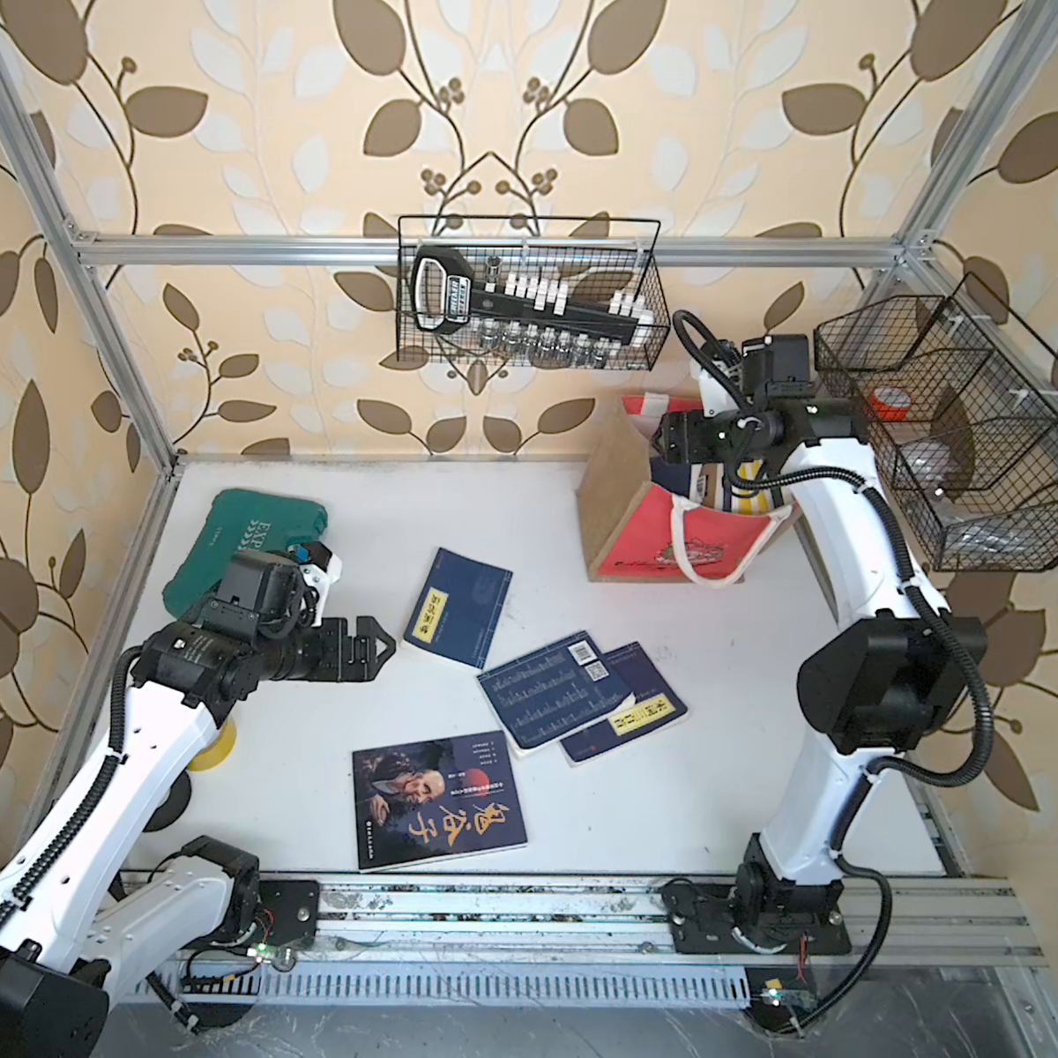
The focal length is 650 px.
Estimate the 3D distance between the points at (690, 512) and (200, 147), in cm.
79.8
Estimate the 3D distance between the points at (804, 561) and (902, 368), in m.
0.33
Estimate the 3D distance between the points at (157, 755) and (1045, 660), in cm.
93.6
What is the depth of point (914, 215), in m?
0.89
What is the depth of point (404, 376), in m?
1.12
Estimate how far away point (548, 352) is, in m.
0.91
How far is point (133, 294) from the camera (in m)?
1.01
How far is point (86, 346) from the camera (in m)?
1.02
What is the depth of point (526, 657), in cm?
95.2
